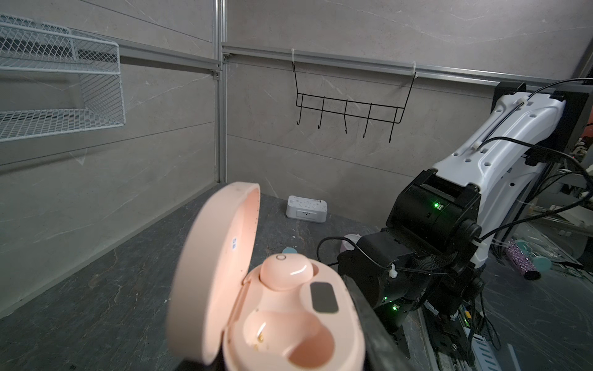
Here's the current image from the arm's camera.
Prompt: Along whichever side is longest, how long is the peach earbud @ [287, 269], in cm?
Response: 2 cm

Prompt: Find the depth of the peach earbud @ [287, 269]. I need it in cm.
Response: 8 cm

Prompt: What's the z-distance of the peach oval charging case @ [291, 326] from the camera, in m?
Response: 0.07 m

